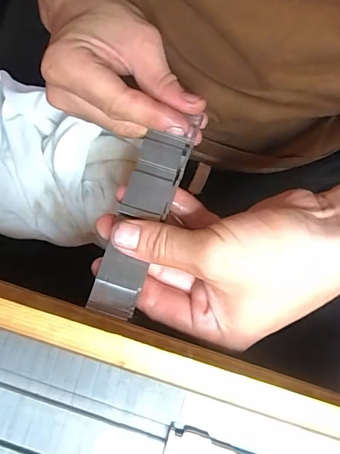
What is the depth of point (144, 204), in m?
0.25
